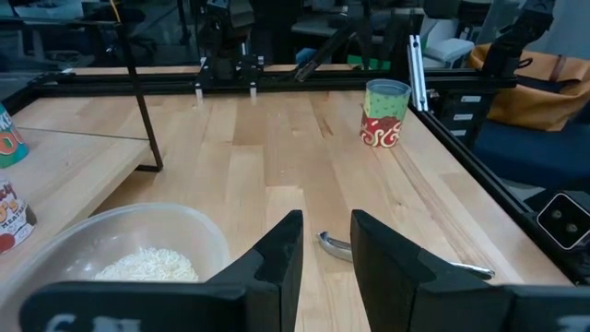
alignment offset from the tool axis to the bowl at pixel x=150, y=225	14.6 cm to the left, 8.6 cm down
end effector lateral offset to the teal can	31.9 cm to the left
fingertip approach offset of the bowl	14.2 cm
